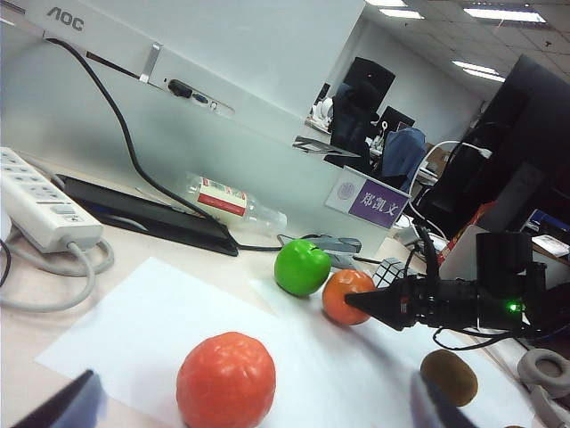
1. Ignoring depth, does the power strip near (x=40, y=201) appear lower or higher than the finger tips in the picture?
higher
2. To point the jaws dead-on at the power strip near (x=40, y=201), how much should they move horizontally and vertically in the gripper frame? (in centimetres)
25.5 cm to the left, 11.2 cm down
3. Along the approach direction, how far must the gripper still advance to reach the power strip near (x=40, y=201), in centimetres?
30.8 cm
